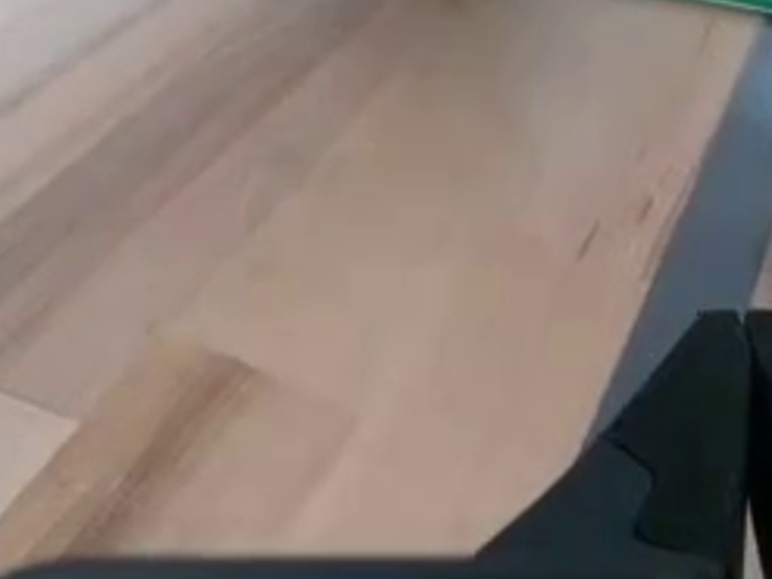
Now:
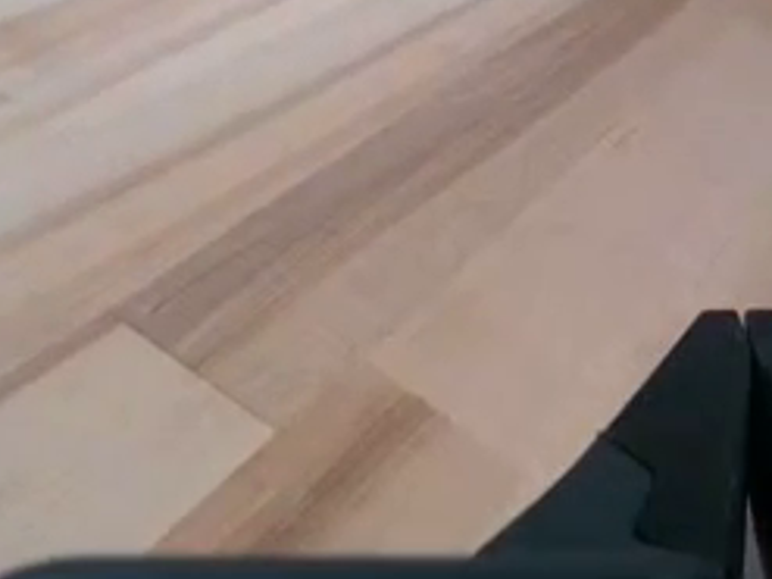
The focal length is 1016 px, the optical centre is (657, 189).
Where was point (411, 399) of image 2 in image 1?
[225, 363]
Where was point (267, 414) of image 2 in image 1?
[65, 408]
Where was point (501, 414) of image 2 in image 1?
[329, 358]
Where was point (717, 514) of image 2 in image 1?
on the gripper
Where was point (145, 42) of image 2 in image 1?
out of view
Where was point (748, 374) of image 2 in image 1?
on the gripper
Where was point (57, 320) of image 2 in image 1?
out of view
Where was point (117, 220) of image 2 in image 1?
out of view
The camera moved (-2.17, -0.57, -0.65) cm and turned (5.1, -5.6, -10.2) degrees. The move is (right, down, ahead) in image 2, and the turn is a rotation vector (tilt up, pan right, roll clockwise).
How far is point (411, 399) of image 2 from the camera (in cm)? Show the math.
Same point in image 1: (225, 363)
Lens distortion: small
Without the rotation = (225, 363) rotated by (-5.1, 5.6, 10.2) degrees = (301, 379)
Parallax in x = 301 − 411 = -110 px
Pixels from centre = 301 − 657 = -356 px
Depth = (focal length × move right − pixels from centre × move ahead) / parallax = (1016 × (-2.17) − (-356) × (-0.65)) / (-110) = (-2204.72 − 231.4) / (-110) = -2436.12 / (-110) = 22.1 cm
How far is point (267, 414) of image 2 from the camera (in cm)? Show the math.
Same point in image 1: (65, 408)
Lens distortion: small
Without the rotation = (65, 408) rotated by (-5.1, 5.6, 10.2) degrees = (146, 393)
Parallax in x = 146 − 267 = -121 px
Pixels from centre = 146 − 657 = -511 px
Depth = (focal length × move right − pixels from centre × move ahead) / parallax = (1016 × (-2.17) − (-511) × (-0.65)) / (-121) = (-2204.72 − 332.15) / (-121) = -2536.87 / (-121) = 21.0 cm
